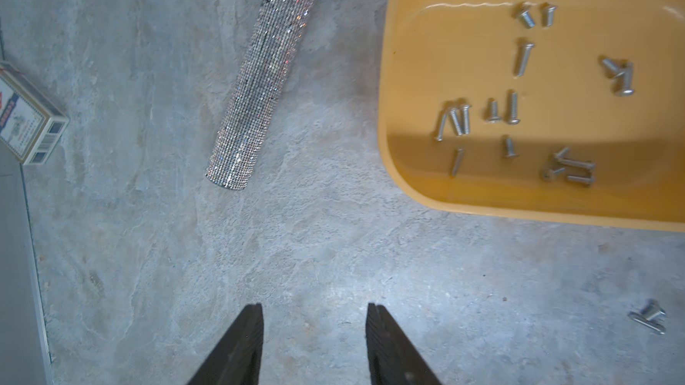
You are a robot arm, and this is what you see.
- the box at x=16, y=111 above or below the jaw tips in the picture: above
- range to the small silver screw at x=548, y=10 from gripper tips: 25.8 cm
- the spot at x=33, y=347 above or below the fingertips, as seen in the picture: below
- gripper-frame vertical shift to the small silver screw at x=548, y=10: 9.7 cm up
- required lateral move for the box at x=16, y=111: left
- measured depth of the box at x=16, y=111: 25.1 cm
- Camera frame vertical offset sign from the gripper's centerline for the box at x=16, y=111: up
